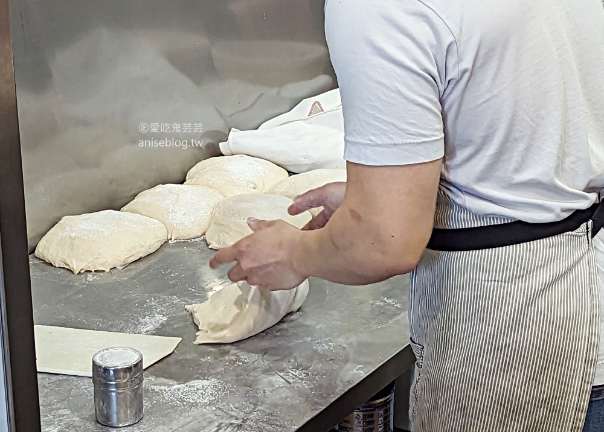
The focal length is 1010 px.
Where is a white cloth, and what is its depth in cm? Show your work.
Position in the image: (297, 137)
Edges: (222, 152), (343, 127)
Span in the image = sqrt((343 - 222)^2 + (152 - 127)^2) = 124 px
Real span ≈ 30.3 cm
Depth = focal length * real span / span in the image = 1010 * 30.3 / 124 = 246.8 cm
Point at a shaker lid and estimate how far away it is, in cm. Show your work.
Position in the image: (117, 364)
Edges: (92, 367), (142, 361)
Span in the image = sqrt((142 - 92)^2 + (367 - 361)^2) = 50 px
Real span ≈ 6.7 cm
Depth = focal length * real span / span in the image = 1010 * 6.7 / 50 = 135.3 cm
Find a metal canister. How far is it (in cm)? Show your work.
Position in the image: (118, 386)
Edges: (117, 347), (118, 426)
Span in the image = sqrt((118 - 117)^2 + (426 - 347)^2) = 79 px
Real span ≈ 10.8 cm
Depth = focal length * real span / span in the image = 1010 * 10.8 / 79 = 138.1 cm
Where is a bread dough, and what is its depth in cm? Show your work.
Position in the image: (100, 240)
Edges: (36, 248), (167, 231)
Span in the image = sqrt((167 - 36)^2 + (248 - 231)^2) = 132 px
Real span ≈ 25.3 cm
Depth = focal length * real span / span in the image = 1010 * 25.3 / 132 = 193.6 cm
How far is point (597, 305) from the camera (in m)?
1.214
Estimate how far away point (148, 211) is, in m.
2.097
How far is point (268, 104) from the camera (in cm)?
266.4
